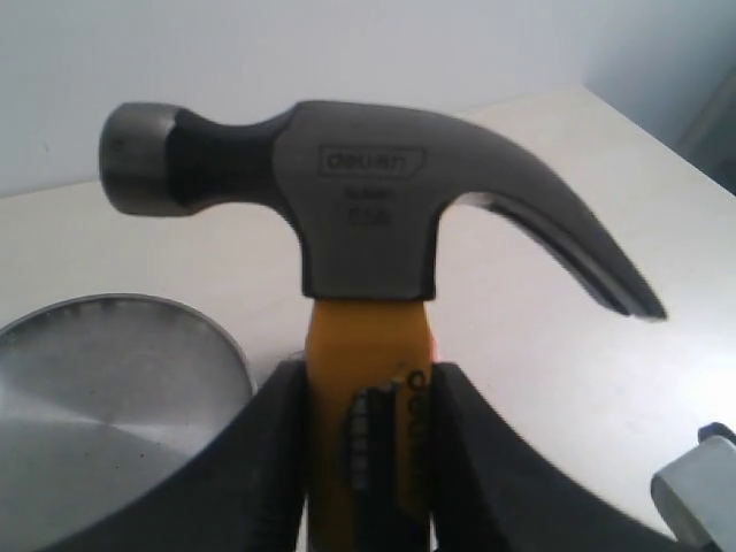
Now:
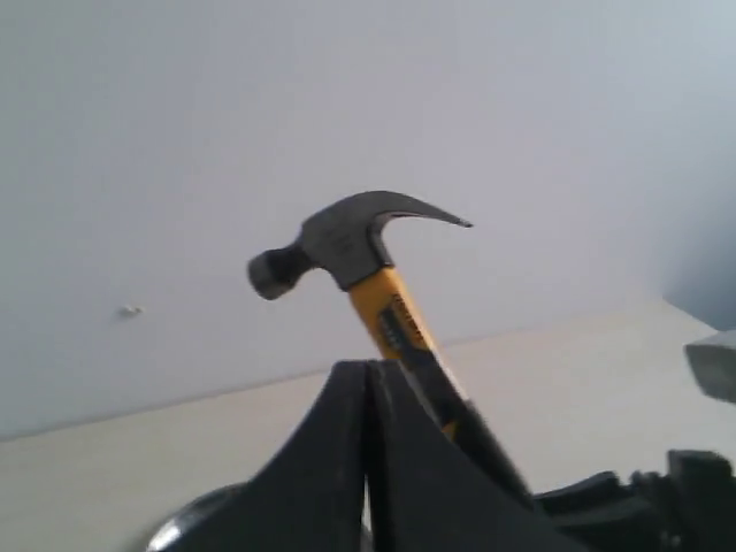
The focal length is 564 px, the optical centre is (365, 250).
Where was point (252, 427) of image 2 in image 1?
[107, 233]
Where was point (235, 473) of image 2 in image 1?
[83, 289]
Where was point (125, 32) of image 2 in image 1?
out of view
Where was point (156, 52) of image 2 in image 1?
out of view
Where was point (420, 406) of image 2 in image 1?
on the gripper
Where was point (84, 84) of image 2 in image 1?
out of view
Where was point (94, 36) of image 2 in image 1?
out of view
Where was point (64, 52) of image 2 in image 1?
out of view
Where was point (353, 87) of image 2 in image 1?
out of view
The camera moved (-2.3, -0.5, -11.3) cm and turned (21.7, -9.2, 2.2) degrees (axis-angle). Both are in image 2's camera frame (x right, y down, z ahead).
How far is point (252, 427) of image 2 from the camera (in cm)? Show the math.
Same point in image 1: (107, 233)
Lens distortion: small
Corrected for the turn = (107, 233) rotated by (-21.7, 9.2, -2.2) degrees = (202, 458)
Shift in x = 202 − 252 = -50 px
Pixels from centre = 202 − 365 = -163 px
Depth = (focal length × move right − pixels from centre × move ahead) / shift = (564 × (-2.3) − (-163) × (-11.3)) / (-50) = (-1297.2 − 1841.9) / (-50) = -3139.1 / (-50) = 62.8 cm
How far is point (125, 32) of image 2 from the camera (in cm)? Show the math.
Same point in image 1: out of view, so can't triangulate
Depth ≈ 46.7 cm
